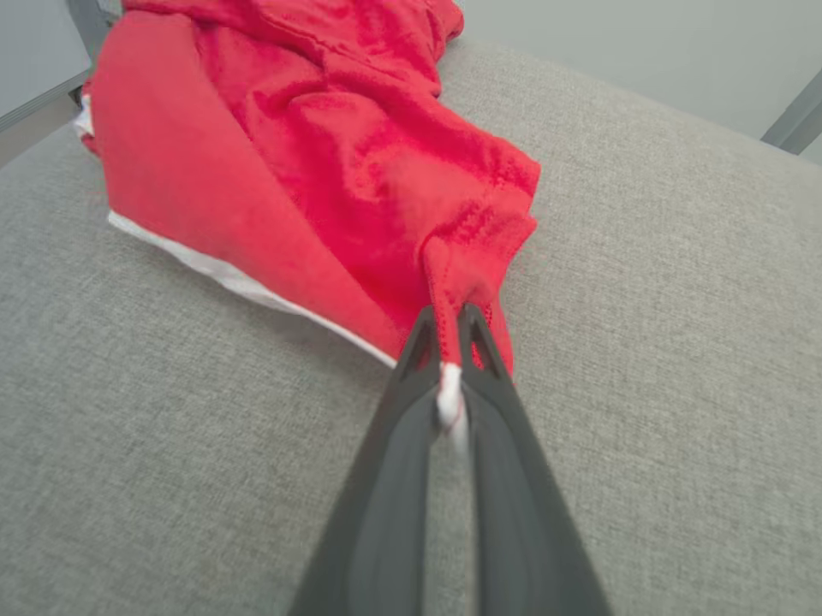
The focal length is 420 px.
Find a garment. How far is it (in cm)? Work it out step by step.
Position in the image: (298, 172)
Endpoints: (108, 189), (534, 189)
Apparent size = 534 - 108 = 426 px
Real size ≈ 15.6 cm
Depth = focal length × real size / apparent size = 420 × 15.6 / 426 = 15.4 cm
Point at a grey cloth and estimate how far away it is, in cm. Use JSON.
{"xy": [131, 413], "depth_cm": 12.2}
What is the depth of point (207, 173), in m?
0.14
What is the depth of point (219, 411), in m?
0.12
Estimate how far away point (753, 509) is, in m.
0.13
